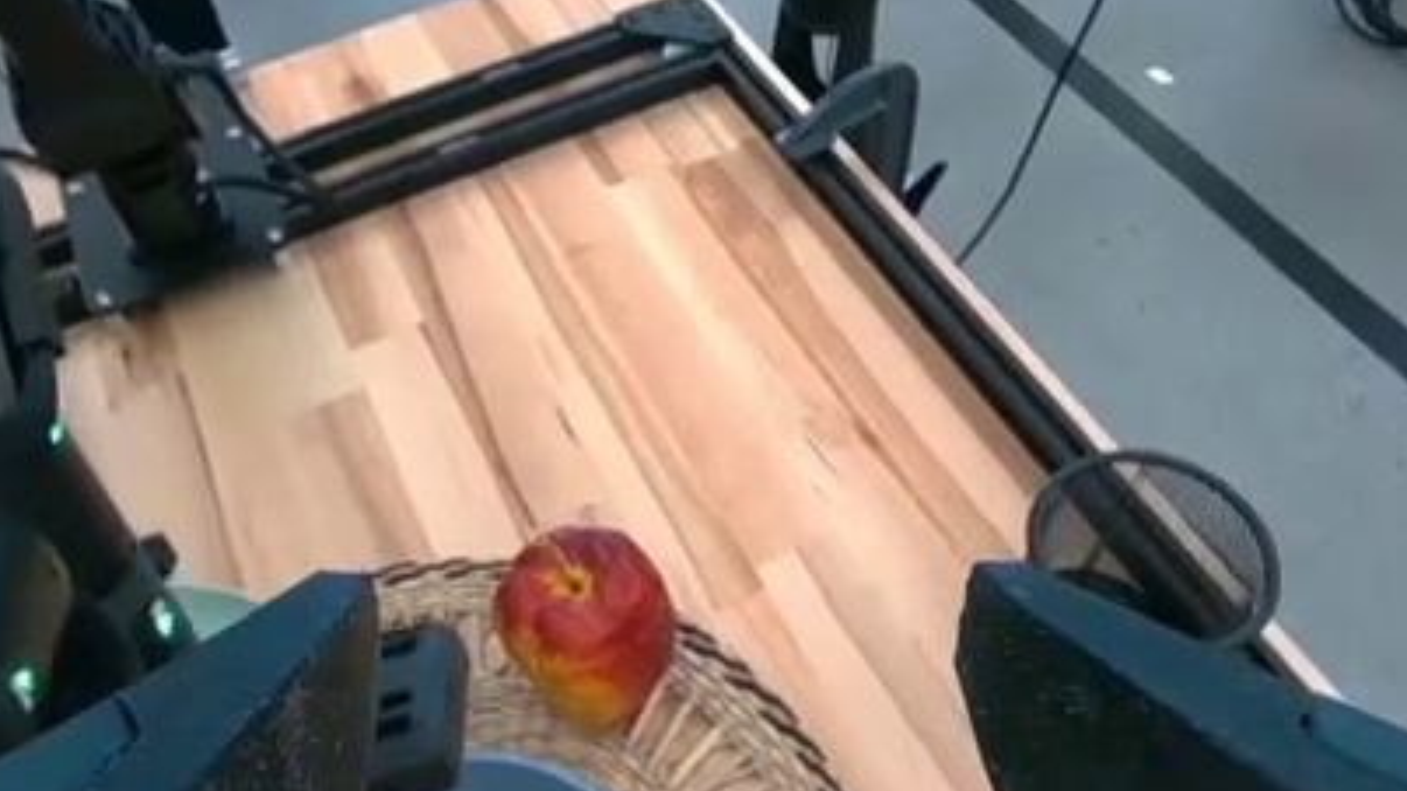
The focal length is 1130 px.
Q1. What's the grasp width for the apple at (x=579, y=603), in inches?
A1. 3 in

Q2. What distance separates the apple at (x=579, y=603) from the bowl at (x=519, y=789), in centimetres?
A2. 7 cm

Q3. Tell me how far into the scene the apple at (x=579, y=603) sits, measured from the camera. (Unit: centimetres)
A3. 45 cm

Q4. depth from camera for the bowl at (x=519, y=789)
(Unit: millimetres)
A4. 434 mm

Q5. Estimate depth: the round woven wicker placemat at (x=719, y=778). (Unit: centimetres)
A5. 49 cm

